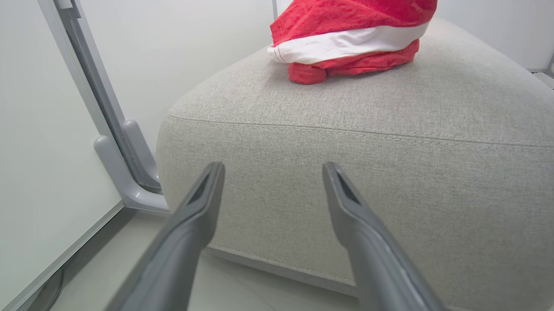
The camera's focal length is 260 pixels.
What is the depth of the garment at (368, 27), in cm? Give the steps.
True span ~ 19.6 cm
Edge pixels: (270, 27), (426, 27)
Span in the image = 426 - 270 = 156 px
Distance = focal length * true span / span in the image = 260 * 19.6 / 156 = 32.7 cm
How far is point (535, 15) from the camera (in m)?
1.016
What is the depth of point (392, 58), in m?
0.320
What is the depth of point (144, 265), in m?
0.062
